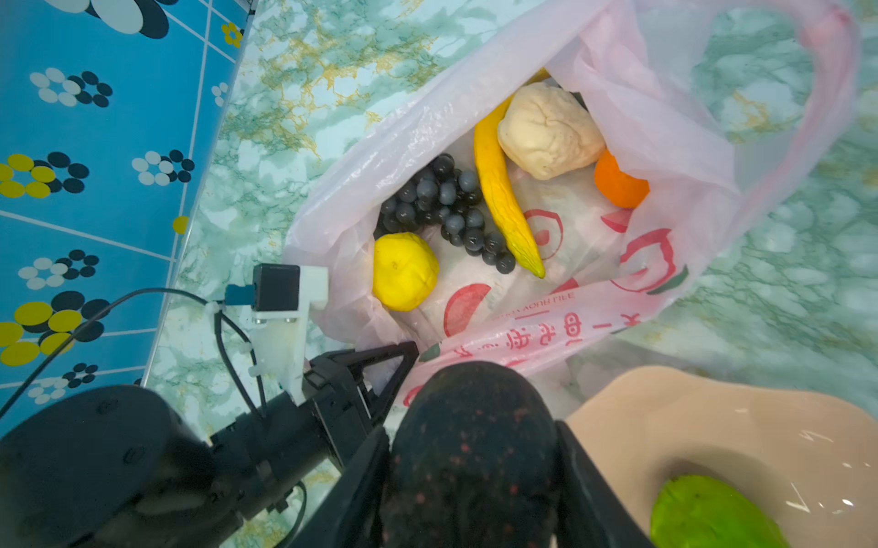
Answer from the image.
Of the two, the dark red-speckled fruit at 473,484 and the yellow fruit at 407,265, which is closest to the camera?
Closer: the dark red-speckled fruit
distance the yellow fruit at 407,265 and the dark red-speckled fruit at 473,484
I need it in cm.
Just about 19.9 cm.
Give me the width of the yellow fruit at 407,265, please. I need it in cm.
5.5 cm
